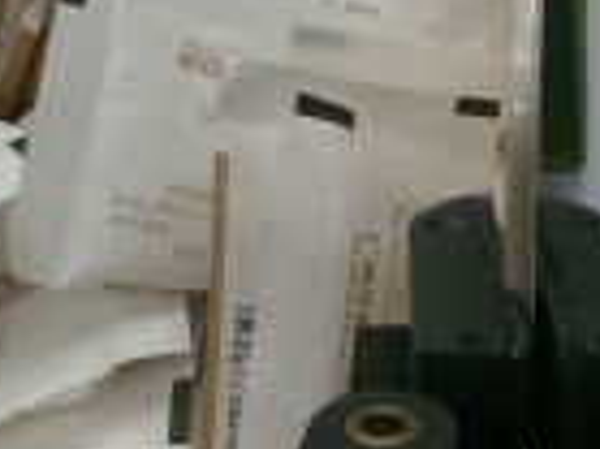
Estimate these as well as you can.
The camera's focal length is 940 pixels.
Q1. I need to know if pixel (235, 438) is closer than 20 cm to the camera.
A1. yes

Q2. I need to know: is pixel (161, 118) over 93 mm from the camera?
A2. yes

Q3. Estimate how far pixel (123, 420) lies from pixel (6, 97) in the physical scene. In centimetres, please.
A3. 7.4

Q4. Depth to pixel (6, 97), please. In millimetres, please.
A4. 186

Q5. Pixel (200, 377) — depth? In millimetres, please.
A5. 137

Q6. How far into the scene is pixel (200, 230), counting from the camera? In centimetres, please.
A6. 13.8

